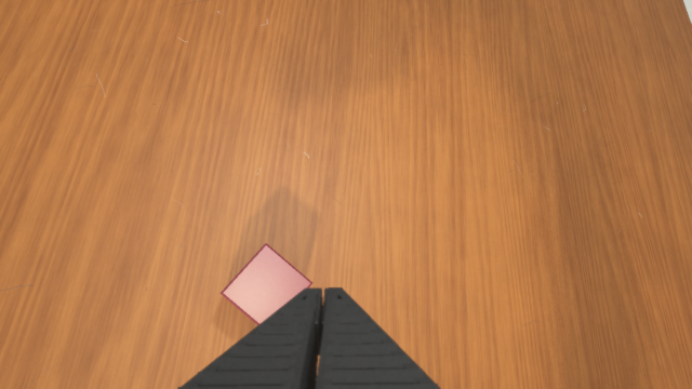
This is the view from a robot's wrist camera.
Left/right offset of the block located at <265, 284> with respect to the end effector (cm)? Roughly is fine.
left by 4 cm
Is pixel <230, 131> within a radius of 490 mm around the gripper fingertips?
yep
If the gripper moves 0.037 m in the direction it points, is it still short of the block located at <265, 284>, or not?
yep
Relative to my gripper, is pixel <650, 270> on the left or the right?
right
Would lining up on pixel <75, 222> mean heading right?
nope
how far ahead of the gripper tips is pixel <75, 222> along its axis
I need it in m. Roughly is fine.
roughly 0.11 m
